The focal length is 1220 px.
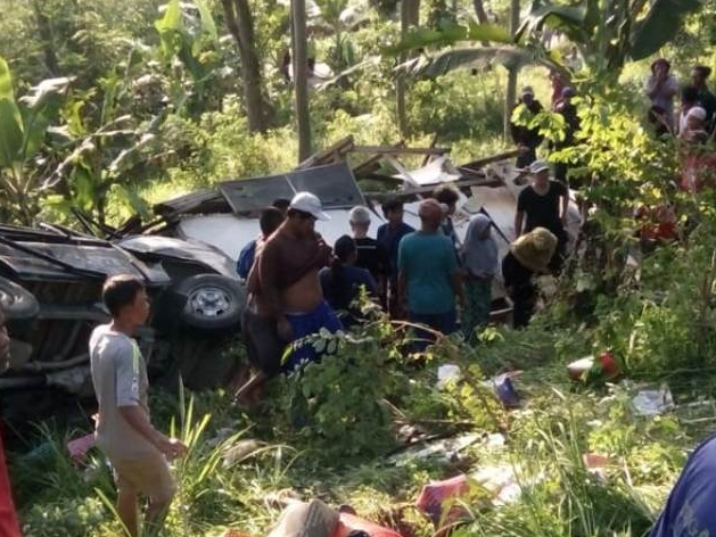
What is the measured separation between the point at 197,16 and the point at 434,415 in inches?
891

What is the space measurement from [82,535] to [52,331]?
194 centimetres

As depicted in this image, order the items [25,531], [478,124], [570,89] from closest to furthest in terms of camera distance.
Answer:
[25,531] → [570,89] → [478,124]

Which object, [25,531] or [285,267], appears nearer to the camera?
[25,531]

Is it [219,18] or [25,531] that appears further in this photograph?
[219,18]

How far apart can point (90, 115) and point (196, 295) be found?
8442 mm

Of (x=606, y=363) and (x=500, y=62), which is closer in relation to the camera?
(x=606, y=363)

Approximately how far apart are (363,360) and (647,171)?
80.5 inches

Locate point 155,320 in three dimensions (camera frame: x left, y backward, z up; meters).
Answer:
(1.39, -8.40, -0.36)

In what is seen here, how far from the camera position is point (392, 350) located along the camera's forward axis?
6822 millimetres

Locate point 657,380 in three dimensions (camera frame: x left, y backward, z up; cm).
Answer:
(-171, -691, -64)

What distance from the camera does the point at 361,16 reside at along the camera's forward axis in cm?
2955

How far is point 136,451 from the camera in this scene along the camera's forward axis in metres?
5.22

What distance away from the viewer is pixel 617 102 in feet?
24.3

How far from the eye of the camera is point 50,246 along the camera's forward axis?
314 inches

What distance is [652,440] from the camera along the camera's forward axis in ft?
18.7

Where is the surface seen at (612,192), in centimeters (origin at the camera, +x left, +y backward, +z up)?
(-156, -744, 46)

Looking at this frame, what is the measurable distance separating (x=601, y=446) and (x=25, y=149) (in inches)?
264

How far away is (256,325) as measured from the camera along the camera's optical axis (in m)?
7.54

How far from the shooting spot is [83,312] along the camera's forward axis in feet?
25.0

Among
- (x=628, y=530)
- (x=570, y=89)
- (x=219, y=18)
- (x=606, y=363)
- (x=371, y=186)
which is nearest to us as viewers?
(x=628, y=530)

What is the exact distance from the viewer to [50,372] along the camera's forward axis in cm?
730

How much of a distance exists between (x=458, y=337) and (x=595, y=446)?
2.57m
